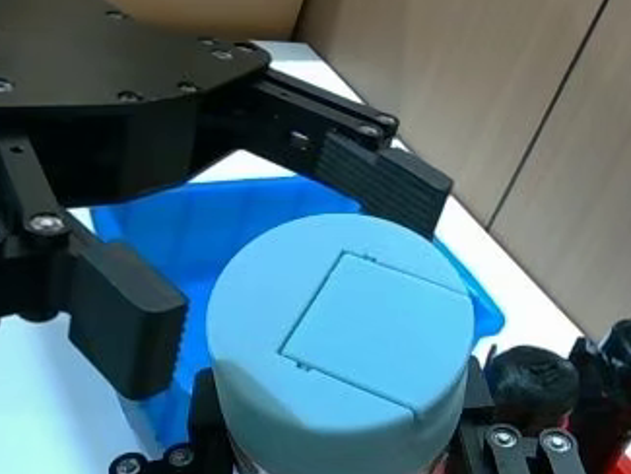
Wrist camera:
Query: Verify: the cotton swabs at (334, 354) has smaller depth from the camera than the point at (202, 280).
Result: Yes.
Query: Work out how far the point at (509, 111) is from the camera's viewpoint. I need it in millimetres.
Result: 704
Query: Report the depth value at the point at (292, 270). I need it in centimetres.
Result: 13.7
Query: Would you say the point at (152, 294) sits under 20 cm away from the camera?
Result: Yes.
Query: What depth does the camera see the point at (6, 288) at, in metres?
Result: 0.124
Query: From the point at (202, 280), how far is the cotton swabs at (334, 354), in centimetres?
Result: 44.8
